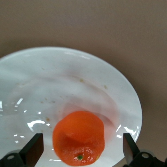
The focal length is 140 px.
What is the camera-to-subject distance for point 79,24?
159 mm

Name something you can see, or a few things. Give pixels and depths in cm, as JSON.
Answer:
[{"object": "white plate", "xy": [21, 80], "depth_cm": 17.4}, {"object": "orange", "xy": [79, 137], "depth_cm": 16.5}]

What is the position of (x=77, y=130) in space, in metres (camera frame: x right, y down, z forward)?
(-0.008, 0.059, 0.170)

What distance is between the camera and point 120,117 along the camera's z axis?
0.209m

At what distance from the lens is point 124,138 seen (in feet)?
0.438

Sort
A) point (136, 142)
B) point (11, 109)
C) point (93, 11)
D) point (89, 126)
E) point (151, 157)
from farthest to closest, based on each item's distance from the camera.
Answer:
1. point (136, 142)
2. point (11, 109)
3. point (89, 126)
4. point (93, 11)
5. point (151, 157)

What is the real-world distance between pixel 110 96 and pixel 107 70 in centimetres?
4.4

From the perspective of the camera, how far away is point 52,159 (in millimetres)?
241

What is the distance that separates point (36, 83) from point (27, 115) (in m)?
0.058

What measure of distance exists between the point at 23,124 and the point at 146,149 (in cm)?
23.4

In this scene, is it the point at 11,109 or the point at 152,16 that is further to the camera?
the point at 11,109

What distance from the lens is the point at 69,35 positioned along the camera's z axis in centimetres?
16.4

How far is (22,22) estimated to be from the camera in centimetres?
15.6

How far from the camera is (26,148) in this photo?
0.397 feet

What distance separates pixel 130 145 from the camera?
0.385 ft

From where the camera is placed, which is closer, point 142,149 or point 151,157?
point 151,157

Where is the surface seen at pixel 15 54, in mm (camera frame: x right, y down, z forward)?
(-73, -31, 149)

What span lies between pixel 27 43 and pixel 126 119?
178 mm
